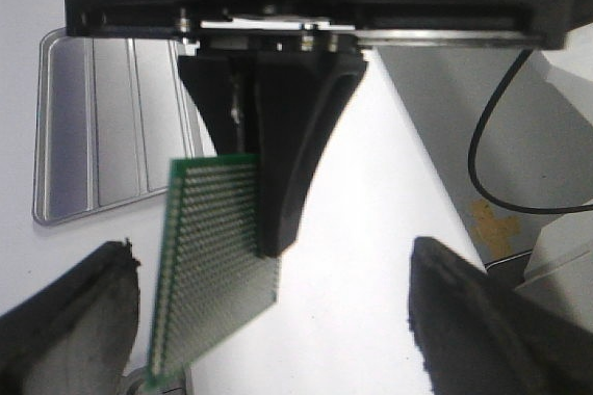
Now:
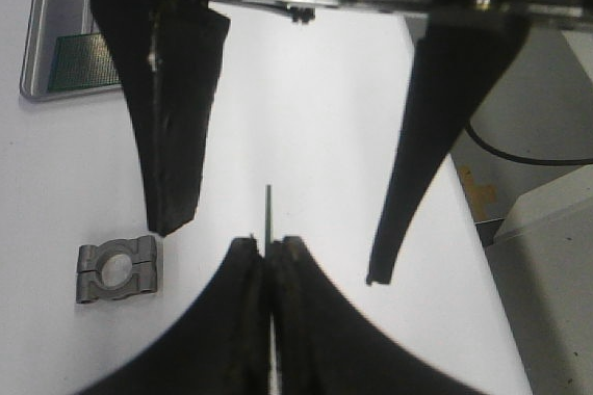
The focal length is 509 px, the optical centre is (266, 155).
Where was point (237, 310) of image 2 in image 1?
on the gripper
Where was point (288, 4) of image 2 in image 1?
moved
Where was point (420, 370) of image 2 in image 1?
on the gripper
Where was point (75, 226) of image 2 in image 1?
hidden
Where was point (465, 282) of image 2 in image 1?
hidden
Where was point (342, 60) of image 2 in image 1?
[346, 145]
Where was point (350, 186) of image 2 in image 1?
[372, 278]
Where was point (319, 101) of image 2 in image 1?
[329, 190]
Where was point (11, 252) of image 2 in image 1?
hidden
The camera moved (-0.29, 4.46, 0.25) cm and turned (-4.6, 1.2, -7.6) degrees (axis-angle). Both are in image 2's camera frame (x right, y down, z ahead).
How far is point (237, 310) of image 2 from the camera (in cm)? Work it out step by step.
Same point in image 1: it moves with the camera, so can't triangulate
Depth ~ 8.7 cm
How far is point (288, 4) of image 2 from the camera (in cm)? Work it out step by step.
Same point in image 1: it moved, so can't triangulate
Depth ~ 16.0 cm
